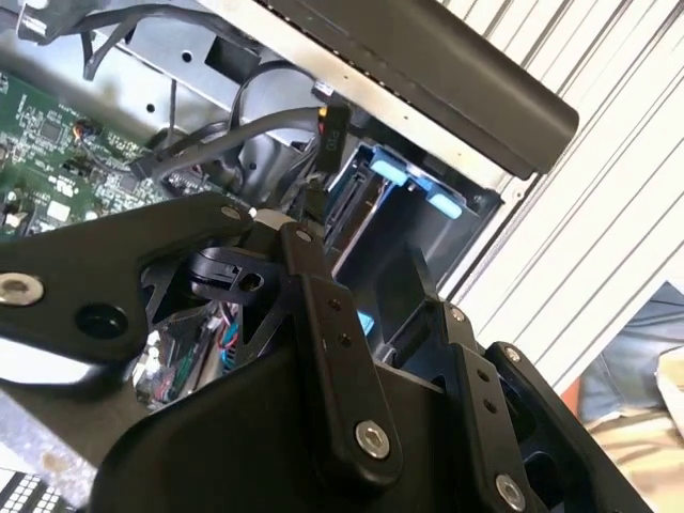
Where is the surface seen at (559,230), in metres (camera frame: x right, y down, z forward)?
(0.198, -0.023, 0.380)

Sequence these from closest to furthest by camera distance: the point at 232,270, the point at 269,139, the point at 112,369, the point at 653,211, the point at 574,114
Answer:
the point at 112,369, the point at 232,270, the point at 574,114, the point at 269,139, the point at 653,211

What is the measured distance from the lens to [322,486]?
0.201 ft

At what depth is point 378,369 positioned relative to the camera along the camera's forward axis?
0.292ft

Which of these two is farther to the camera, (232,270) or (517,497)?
(232,270)

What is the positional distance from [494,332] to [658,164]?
0.207 m

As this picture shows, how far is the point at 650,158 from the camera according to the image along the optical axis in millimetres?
362

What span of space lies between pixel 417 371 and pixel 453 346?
14 millimetres

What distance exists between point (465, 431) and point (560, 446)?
2.9 cm

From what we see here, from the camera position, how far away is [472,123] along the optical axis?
0.561 feet

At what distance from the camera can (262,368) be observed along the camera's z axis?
76 mm

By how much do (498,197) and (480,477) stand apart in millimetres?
144

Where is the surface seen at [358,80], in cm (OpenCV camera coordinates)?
(0.7, -6.7, 16.1)

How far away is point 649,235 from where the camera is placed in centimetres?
39.1

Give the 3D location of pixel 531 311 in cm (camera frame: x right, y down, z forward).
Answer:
(18.6, 5.4, 41.0)

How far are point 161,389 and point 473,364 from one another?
25.5cm

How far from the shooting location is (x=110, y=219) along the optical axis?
83mm

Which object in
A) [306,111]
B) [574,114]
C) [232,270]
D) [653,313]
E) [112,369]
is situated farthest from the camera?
[653,313]

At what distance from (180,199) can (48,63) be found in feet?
0.898

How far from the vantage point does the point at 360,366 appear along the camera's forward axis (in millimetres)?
78

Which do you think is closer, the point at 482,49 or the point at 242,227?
the point at 242,227

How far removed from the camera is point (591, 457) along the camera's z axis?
0.286 ft
